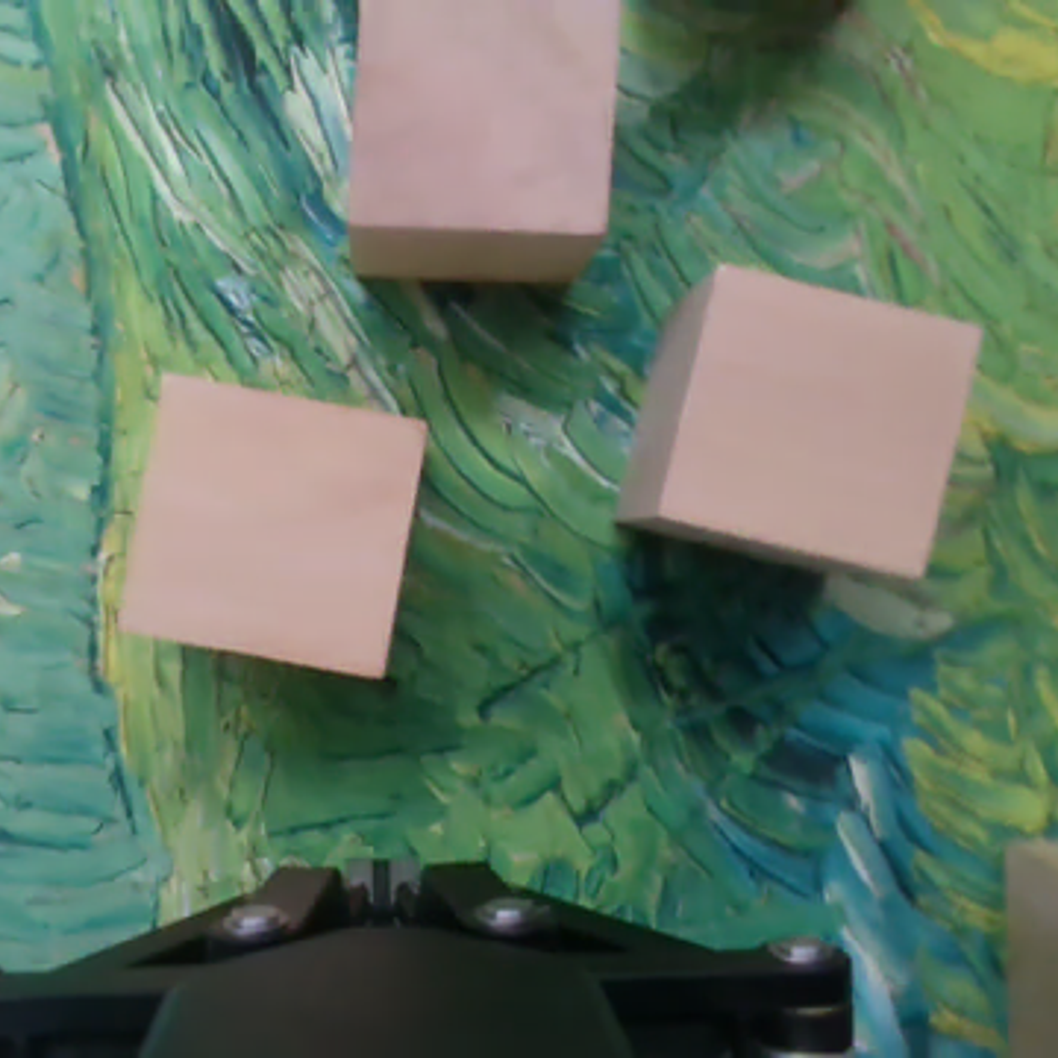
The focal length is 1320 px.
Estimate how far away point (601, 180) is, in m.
0.294
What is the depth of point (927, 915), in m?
0.353
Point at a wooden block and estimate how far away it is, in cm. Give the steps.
Location: (486, 101)
Opposite edges: (354, 141), (609, 141)
Size in pixels = 609 − 354 = 255 px
Physical size ≈ 5.6 cm
Depth = focal length × physical size / size in pixels = 1320 × 5.6 / 255 = 29.0 cm
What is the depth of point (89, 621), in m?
0.349
